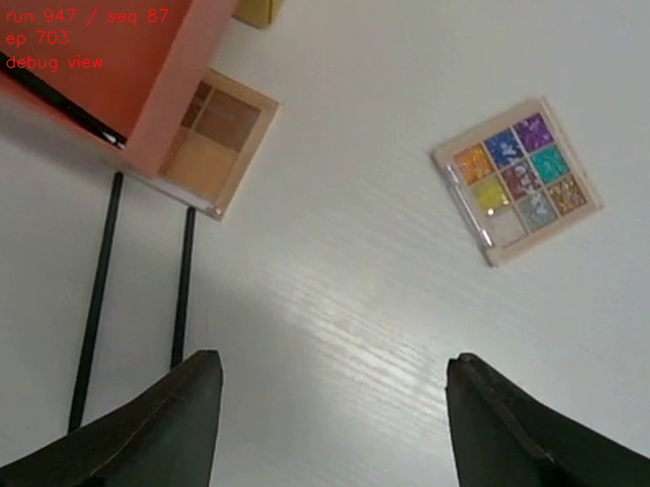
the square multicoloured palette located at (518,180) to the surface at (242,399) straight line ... 186mm.
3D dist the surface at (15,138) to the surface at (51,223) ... 47mm.
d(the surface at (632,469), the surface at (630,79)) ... 340mm.
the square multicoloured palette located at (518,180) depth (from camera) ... 346mm.
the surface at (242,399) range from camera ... 321mm.
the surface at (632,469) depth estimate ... 78mm.
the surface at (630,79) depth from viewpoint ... 364mm.
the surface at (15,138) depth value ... 327mm.
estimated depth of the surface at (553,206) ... 347mm.
